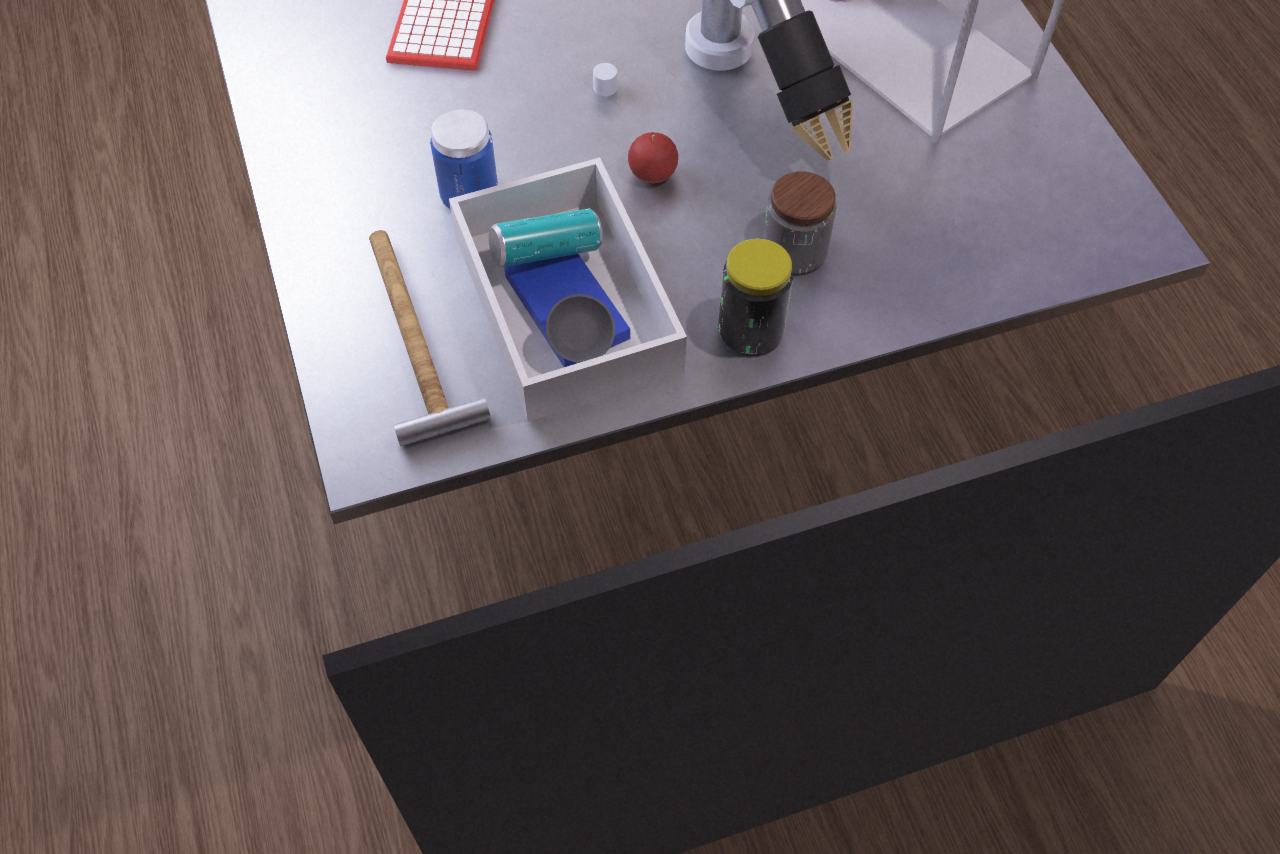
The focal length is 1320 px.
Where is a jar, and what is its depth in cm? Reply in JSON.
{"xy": [755, 296], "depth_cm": 151.3}
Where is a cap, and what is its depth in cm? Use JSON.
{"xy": [605, 79], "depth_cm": 181.5}
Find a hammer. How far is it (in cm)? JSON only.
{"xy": [420, 358], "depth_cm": 157.5}
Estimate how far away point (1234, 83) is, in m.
2.887
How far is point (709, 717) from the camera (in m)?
1.504
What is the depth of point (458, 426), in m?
1.538
